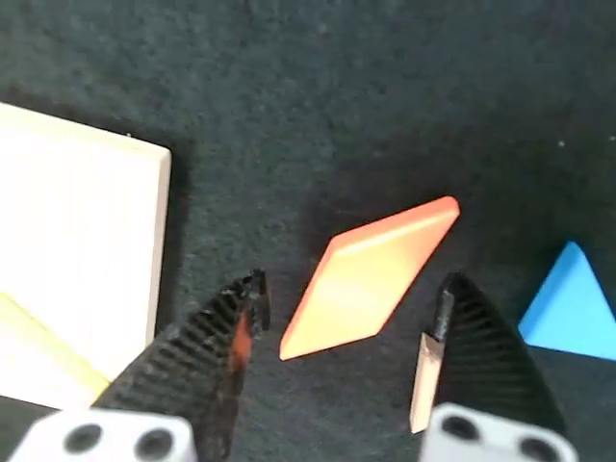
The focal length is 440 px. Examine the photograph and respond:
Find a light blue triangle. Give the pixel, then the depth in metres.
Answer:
(568, 308), 0.127 metres

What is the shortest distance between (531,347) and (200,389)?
0.379 ft

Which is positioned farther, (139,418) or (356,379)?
(356,379)

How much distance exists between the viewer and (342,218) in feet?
0.41

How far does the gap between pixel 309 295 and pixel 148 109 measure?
0.07 meters

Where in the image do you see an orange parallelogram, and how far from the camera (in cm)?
(371,274), 12.6 cm

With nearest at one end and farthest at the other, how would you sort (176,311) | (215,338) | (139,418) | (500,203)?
1. (139,418)
2. (215,338)
3. (500,203)
4. (176,311)

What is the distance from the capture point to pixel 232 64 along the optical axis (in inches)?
4.08

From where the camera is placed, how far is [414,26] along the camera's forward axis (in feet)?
0.32

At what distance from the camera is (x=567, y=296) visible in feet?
0.41

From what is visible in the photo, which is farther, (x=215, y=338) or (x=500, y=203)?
(x=500, y=203)

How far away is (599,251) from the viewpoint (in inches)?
4.96

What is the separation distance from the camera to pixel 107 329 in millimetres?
152

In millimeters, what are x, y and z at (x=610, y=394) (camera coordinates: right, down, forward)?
(112, 62, 159)

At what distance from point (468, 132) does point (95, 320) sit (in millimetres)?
132

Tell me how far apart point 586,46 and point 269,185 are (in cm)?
8.1

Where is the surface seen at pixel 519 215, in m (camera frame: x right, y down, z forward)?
(0.060, -0.003, 0.121)

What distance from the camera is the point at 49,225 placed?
0.13 metres

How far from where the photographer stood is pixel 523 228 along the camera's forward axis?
0.12m
